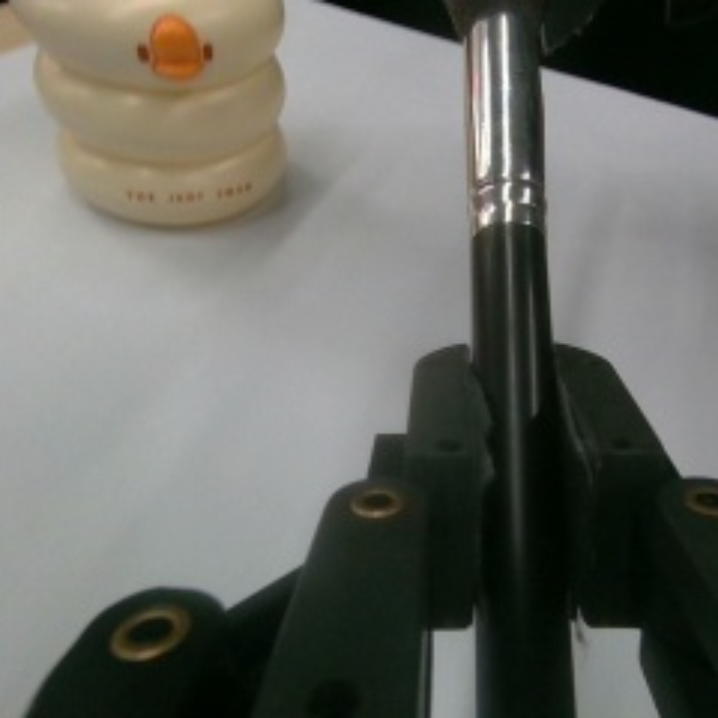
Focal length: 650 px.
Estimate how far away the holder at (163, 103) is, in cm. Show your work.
Physical size ≈ 9.0 cm
Opposite edges: (52, 113), (279, 113)
Size in pixels = 279 - 52 = 227 px
Distance = focal length · physical size / size in pixels = 650 · 9.0 / 227 = 25.8 cm
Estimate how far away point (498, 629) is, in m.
0.07
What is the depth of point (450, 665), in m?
0.18
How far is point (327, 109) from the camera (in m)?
0.40
